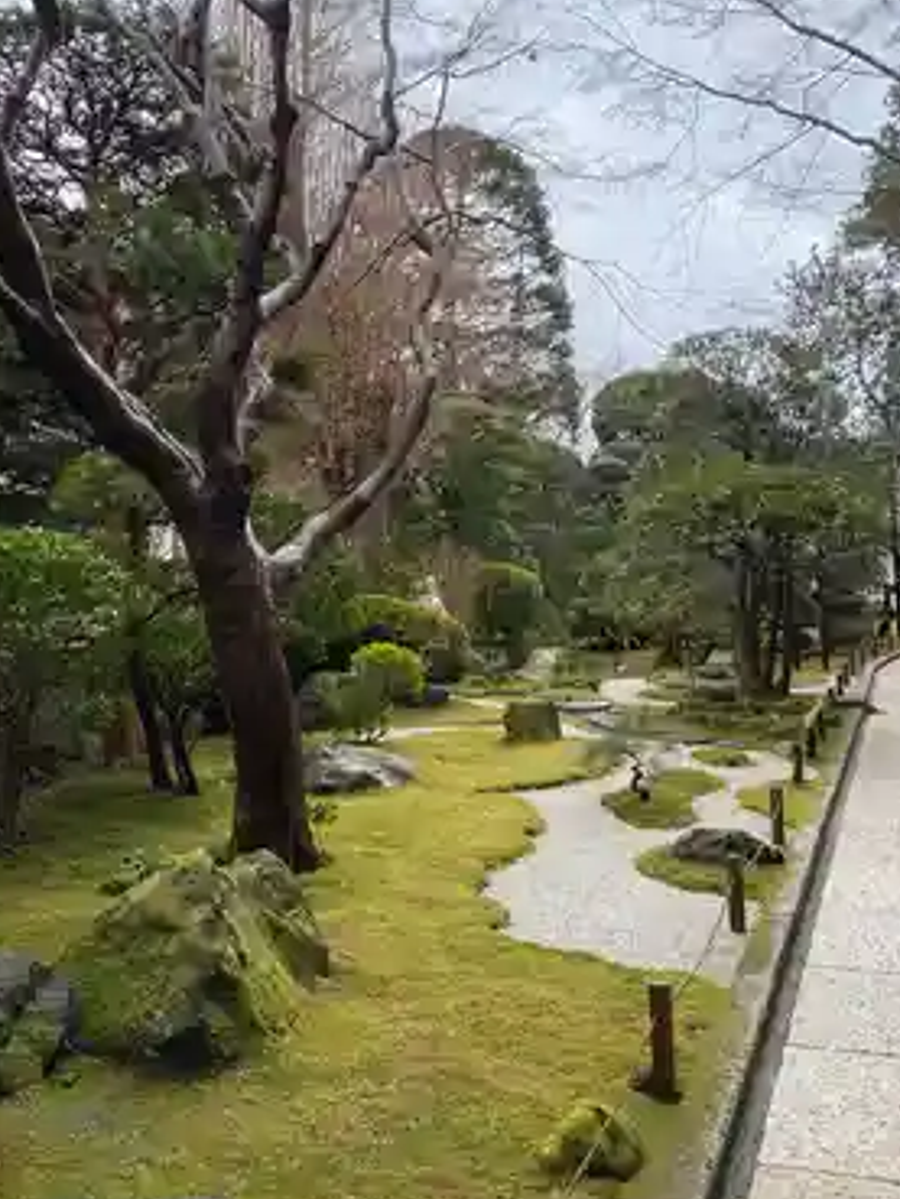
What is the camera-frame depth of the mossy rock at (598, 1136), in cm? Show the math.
Edges: (539, 1157), (644, 1156)
Actual size across the view ~ 34.1 cm
Size in pixels = sqrt((644 - 539)**2 + (1157 - 1156)**2) = 105 px
Focal length ~ 1290 px
Depth = focal length * actual size / size in pixels = 1290 * 34.1 / 105 = 418.9 cm
